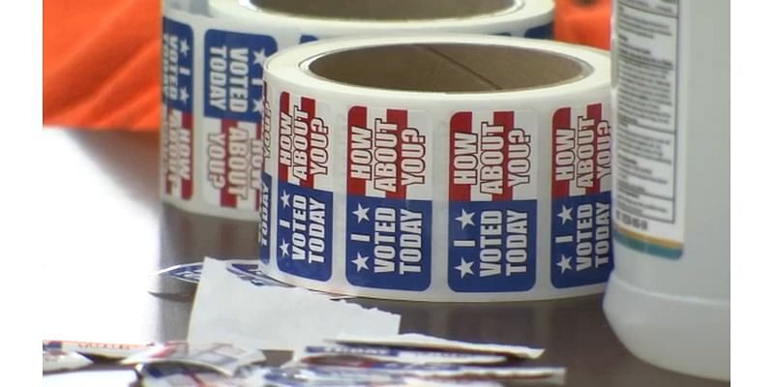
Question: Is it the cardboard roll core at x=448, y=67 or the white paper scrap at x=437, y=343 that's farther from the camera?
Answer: the cardboard roll core

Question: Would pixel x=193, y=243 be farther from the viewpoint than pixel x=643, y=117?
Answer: yes

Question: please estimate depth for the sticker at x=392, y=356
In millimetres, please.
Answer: 580 mm

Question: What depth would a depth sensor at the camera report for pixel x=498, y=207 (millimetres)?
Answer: 630 mm

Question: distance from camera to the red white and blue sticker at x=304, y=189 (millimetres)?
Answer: 642 mm

